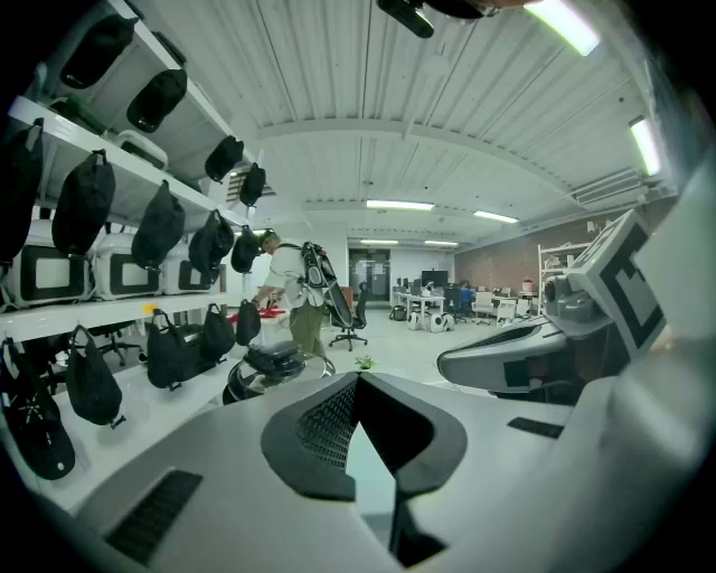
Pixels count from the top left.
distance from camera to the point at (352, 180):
2.72 meters.
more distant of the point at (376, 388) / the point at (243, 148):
The point at (243, 148).
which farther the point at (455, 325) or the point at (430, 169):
The point at (455, 325).
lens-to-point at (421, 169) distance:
2.28 meters.
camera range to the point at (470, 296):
4.33 meters.
